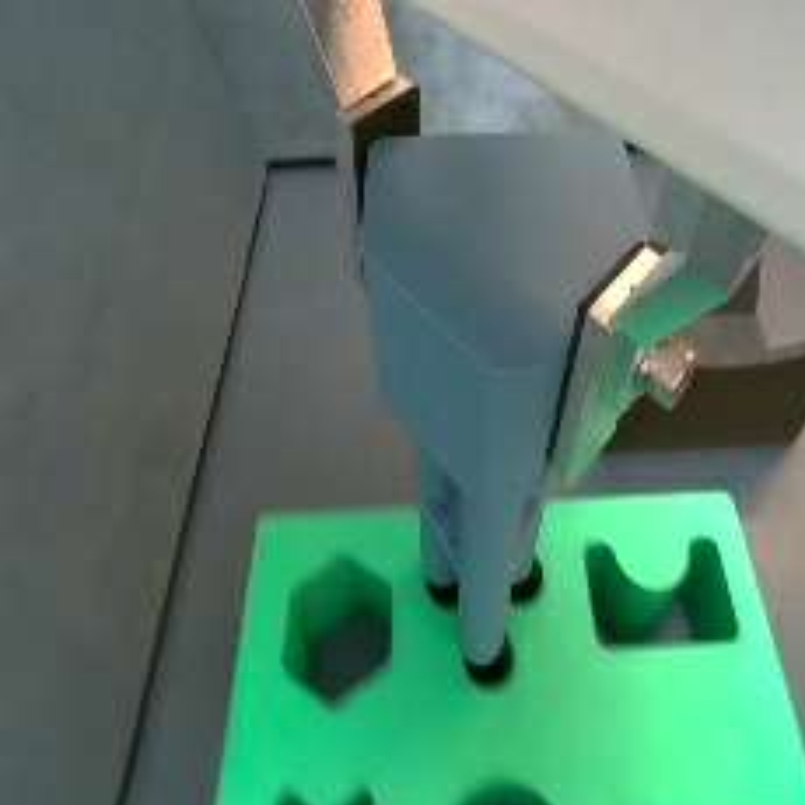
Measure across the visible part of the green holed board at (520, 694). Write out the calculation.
Physical span ≈ 22.7 cm
Edge pixels: (232, 694), (785, 694)
Apparent span = 785 − 232 = 553 px
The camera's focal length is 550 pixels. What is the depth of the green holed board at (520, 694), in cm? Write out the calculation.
Depth = focal length × physical span ÷ apparent span = 550 × 22.7 ÷ 553 = 22.6 cm
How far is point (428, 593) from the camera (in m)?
0.246
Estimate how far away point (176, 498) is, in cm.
32.0
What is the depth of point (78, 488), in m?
0.278
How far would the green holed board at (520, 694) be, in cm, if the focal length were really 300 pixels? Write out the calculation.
Depth = focal length × physical span ÷ apparent span = 300 × 22.7 ÷ 553 = 12.3 cm
